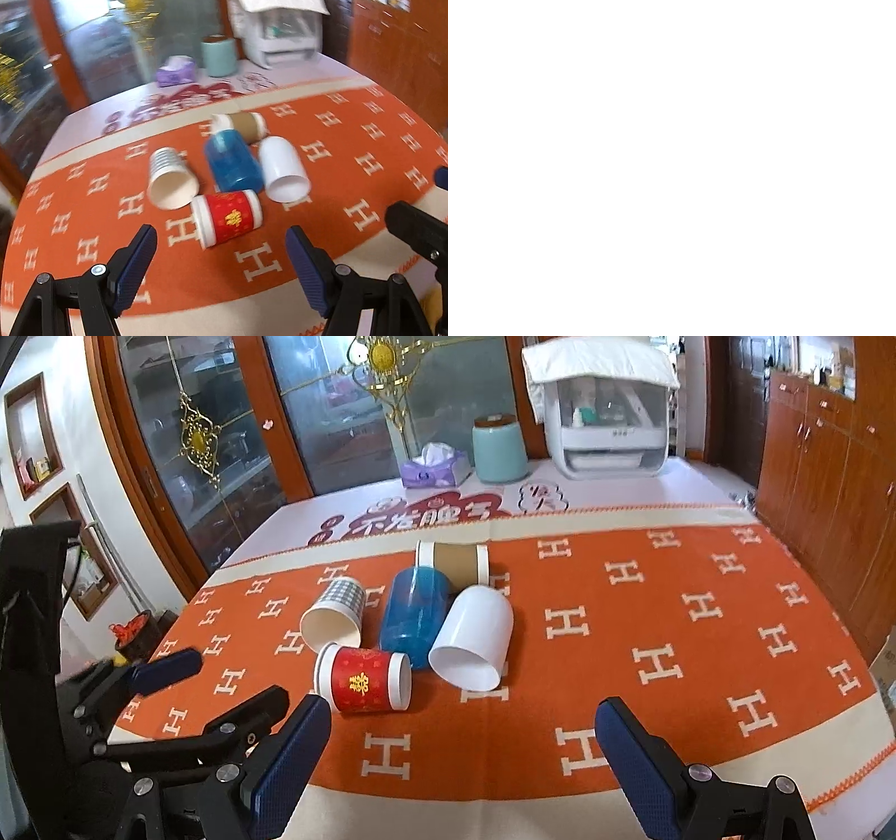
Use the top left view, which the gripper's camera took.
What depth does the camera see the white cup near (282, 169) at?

0.275 m

